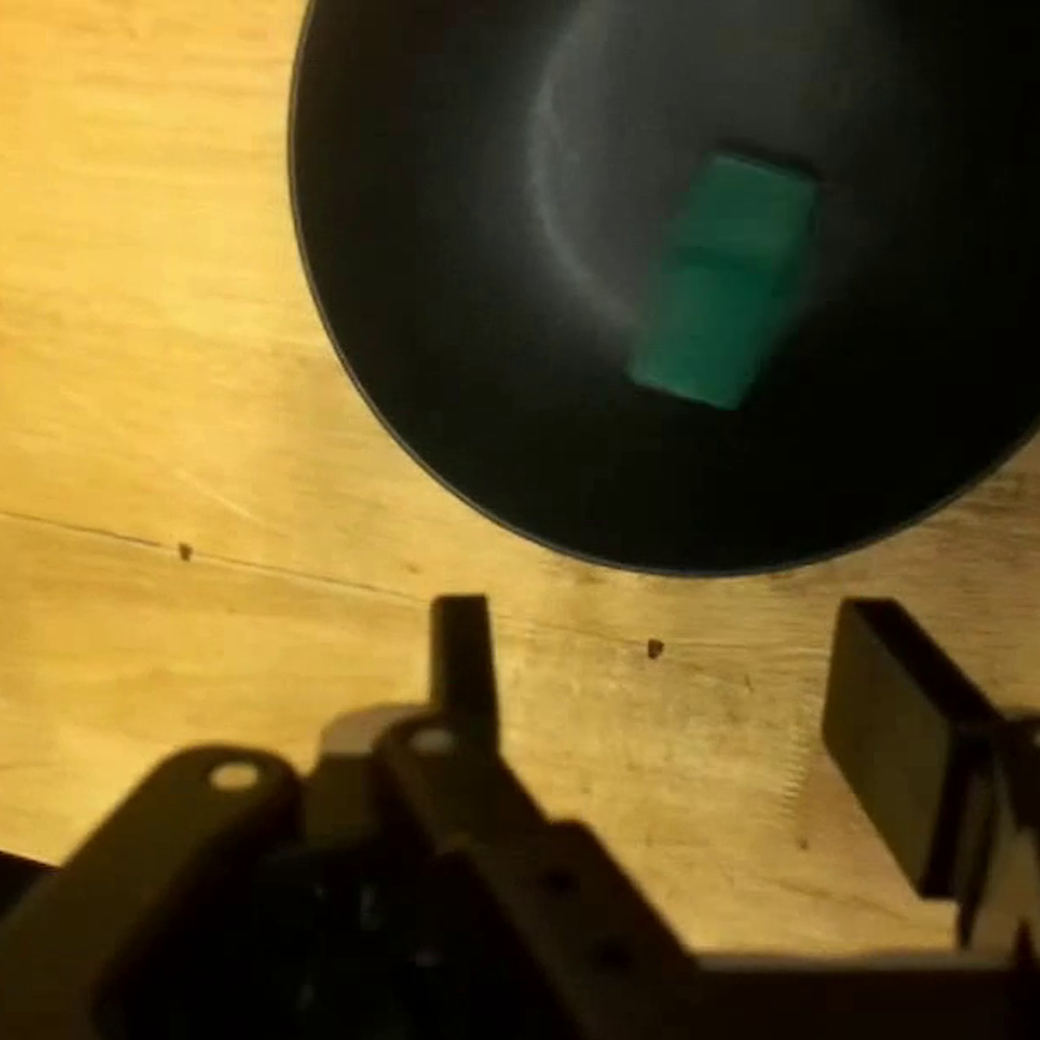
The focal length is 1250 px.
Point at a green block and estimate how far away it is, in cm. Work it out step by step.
Pixel: (743, 233)
Edges: (697, 400), (764, 165)
Size in pixels = √((764 - 697)² + (400 - 165)²) = 244 px
Actual size ≈ 6.0 cm
Distance = focal length × actual size / size in pixels = 1250 × 6.0 / 244 = 30.7 cm
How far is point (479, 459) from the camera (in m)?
0.321
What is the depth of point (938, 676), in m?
0.143
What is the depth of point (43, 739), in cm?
47.7
